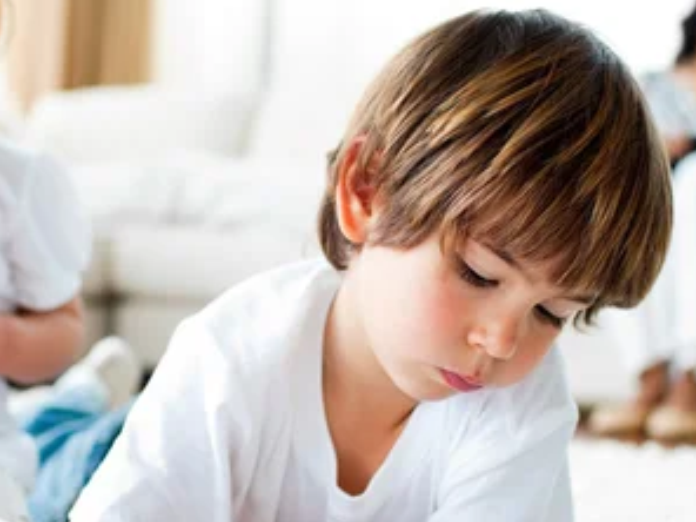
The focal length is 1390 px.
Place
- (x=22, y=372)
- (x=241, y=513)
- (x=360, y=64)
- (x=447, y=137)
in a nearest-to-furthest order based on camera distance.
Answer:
(x=447, y=137) < (x=241, y=513) < (x=22, y=372) < (x=360, y=64)

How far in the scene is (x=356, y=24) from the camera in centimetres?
457

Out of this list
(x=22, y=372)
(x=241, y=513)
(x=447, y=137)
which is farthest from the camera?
(x=22, y=372)

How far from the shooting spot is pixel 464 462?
916 mm

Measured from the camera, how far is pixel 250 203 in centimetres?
265

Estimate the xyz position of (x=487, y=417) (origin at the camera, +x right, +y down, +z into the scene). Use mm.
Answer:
(93, 105, 926)

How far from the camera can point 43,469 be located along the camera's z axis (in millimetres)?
1420

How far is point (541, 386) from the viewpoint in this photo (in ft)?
3.10

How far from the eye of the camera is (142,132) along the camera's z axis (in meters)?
3.45

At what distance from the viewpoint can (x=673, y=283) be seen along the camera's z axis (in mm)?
2584

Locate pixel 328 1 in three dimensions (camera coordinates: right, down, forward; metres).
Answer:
(-0.07, -0.85, 4.58)

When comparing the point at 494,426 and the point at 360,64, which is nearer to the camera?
the point at 494,426

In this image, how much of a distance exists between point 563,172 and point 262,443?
11.0 inches

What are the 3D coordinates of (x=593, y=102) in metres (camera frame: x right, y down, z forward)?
(0.14, -0.09, 0.79)

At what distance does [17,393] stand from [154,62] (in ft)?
8.67

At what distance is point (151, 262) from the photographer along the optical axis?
263 cm

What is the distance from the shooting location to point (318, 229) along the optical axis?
929 mm

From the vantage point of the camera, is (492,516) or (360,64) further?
(360,64)

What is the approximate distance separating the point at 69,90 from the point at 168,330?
224cm

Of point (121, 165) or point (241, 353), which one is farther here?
point (121, 165)

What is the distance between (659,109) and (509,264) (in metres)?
2.35

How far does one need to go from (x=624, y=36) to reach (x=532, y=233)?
12.0 ft

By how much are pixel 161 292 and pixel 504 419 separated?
1.77m
